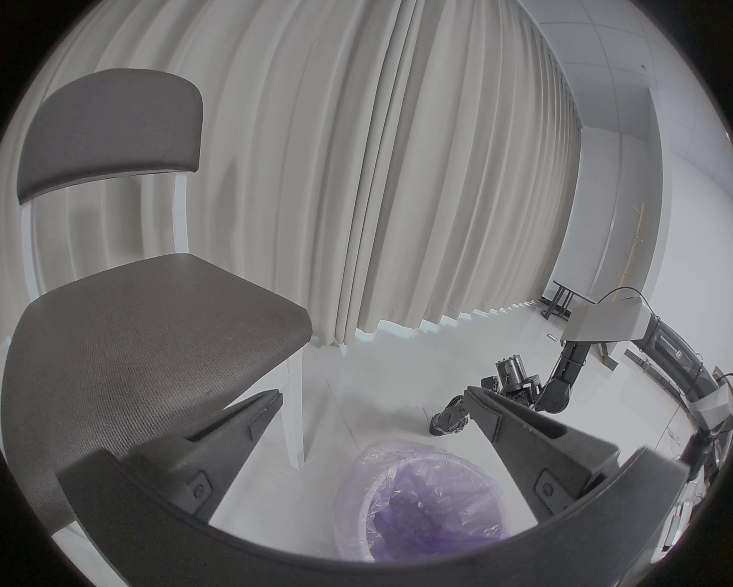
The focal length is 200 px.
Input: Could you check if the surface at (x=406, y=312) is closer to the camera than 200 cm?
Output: yes
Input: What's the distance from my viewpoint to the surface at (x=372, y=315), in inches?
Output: 35.5 in or so.
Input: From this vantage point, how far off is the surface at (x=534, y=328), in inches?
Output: Roughly 56.8 in.
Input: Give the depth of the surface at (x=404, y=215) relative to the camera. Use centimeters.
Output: The surface at (x=404, y=215) sits about 74.4 cm away.
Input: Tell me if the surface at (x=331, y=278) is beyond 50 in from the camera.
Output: no
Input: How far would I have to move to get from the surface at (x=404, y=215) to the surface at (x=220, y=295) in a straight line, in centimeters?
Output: I'd say 71.0 cm.
